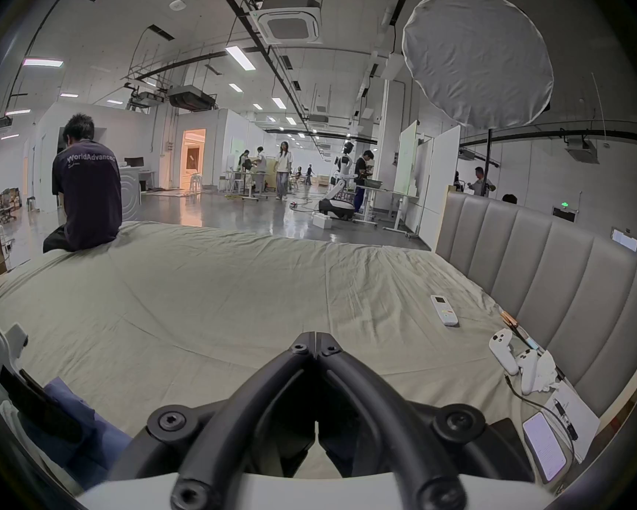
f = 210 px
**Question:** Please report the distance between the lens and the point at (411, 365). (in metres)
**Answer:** about 0.35 m

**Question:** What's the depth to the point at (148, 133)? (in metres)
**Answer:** about 4.86 m

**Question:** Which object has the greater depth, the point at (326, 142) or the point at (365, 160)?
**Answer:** the point at (326, 142)

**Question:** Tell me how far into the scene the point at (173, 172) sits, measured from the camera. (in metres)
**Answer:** about 6.01 m

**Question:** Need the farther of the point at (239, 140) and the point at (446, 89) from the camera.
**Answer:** the point at (239, 140)

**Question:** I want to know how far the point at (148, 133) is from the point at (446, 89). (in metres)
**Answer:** about 8.50 m

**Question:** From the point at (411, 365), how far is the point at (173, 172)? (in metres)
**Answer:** about 8.46 m

